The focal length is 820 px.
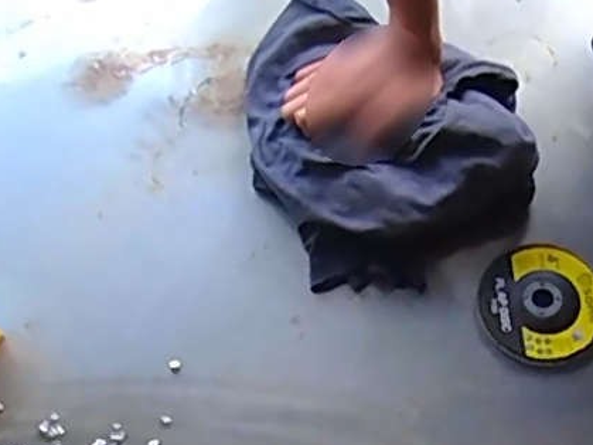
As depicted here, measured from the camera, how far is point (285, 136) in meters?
0.65

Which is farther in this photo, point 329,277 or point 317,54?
point 317,54

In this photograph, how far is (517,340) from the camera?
574 mm

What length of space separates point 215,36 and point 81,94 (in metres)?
0.13

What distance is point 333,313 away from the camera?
60.9cm

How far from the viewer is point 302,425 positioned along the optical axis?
0.57 meters

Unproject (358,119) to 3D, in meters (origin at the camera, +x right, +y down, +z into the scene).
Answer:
(0.048, -0.079, 0.629)

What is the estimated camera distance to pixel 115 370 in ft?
2.03

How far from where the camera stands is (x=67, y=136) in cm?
72.8

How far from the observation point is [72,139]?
72.5 cm

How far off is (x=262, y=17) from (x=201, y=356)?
320 mm

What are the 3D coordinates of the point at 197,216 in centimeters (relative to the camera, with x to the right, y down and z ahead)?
(-8.0, -0.5, 67.6)

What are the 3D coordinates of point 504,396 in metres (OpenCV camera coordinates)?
(0.144, 0.121, 0.558)

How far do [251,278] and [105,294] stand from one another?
116mm

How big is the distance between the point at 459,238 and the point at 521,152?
79mm

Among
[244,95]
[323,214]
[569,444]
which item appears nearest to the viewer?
[569,444]

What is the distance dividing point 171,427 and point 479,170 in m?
0.29

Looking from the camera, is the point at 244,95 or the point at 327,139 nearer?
the point at 327,139

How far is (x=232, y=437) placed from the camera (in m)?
0.58

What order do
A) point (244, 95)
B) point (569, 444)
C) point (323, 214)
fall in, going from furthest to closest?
point (244, 95) → point (323, 214) → point (569, 444)

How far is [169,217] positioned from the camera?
681 millimetres

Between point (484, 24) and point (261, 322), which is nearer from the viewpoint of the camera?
point (261, 322)
